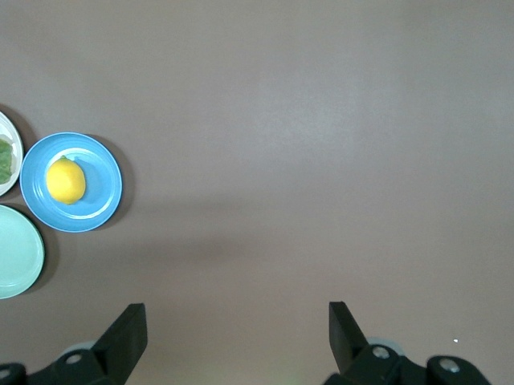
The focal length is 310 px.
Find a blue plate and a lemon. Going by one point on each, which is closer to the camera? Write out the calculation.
Blue plate: pixel (96, 200), depth ~ 62.7 cm
Lemon: pixel (66, 180), depth ~ 56.6 cm
Compare the depths: 56.6 < 62.7
Closer: lemon
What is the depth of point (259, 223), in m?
0.64
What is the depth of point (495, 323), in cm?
67.5
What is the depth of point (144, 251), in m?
0.65
